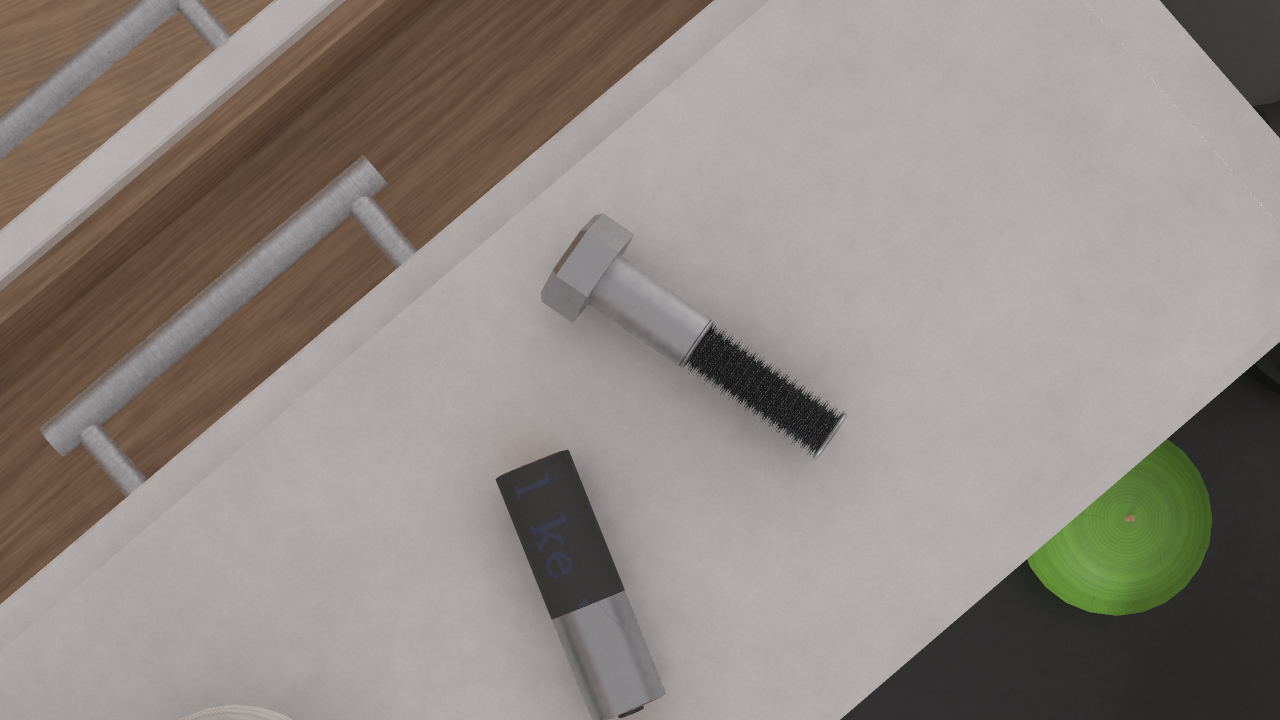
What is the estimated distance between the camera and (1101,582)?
1.256 m

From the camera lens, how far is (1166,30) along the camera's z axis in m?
0.858

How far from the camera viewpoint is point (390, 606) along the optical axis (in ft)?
2.786

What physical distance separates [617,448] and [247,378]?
21.9 centimetres

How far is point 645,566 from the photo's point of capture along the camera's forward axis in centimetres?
85.0

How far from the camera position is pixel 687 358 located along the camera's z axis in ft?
2.739

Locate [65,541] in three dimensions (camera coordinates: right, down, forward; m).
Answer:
(-0.187, 0.059, 1.029)

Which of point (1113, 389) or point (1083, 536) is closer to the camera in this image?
point (1113, 389)

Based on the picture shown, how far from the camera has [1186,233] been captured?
0.855m

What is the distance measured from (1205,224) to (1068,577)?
42.5cm

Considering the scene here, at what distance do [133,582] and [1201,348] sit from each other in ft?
0.965

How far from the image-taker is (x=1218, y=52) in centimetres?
133.2

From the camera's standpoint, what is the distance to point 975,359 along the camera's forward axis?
0.853 m

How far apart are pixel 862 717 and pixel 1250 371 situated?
21.6 cm

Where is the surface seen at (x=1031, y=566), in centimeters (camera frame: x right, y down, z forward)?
(15.9, 8.4, 128.3)

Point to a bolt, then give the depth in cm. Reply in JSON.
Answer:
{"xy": [678, 331], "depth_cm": 83.3}

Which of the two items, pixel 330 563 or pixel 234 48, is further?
pixel 234 48

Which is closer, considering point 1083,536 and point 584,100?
point 584,100
